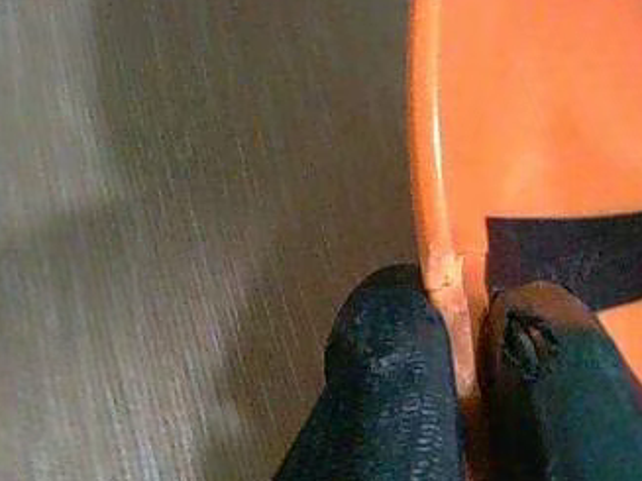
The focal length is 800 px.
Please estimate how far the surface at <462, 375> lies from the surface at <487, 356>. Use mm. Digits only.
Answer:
3
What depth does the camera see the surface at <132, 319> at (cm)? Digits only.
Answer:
12.7
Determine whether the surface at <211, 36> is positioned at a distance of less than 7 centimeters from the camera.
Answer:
no
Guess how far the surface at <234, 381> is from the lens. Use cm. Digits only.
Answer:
13.0
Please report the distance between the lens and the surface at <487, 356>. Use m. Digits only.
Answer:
0.082
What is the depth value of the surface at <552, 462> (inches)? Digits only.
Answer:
2.5
